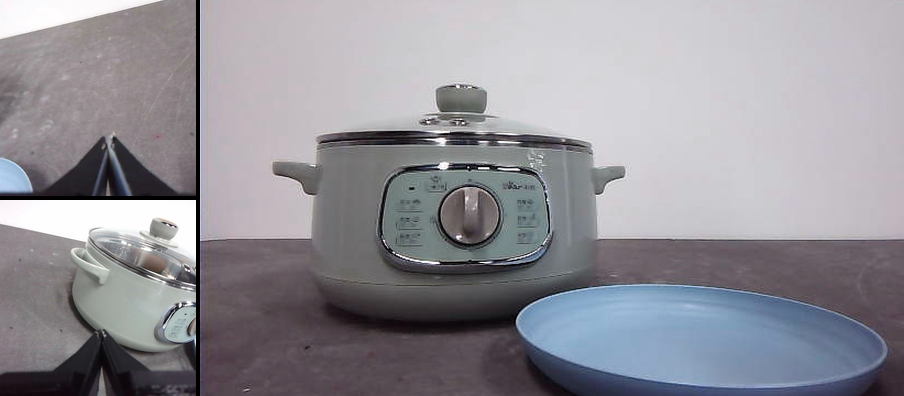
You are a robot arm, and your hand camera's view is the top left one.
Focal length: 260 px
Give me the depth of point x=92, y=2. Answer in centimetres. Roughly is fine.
72 cm from the camera.
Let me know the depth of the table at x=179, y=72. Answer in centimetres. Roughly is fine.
The table at x=179, y=72 sits about 39 cm away.
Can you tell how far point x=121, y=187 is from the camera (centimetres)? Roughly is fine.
9 cm, roughly.
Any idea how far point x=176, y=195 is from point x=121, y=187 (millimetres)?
It comes to 34 mm.
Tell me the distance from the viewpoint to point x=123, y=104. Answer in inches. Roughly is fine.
Around 14 in.
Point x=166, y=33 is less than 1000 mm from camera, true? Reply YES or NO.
YES
